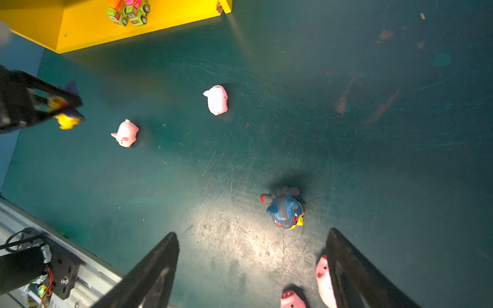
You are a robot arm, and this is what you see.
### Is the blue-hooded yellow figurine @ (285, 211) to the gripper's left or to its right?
right

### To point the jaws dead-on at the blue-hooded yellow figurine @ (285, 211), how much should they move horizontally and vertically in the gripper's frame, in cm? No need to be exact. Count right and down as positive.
(4, 6)

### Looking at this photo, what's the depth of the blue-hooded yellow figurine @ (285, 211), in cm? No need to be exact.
18

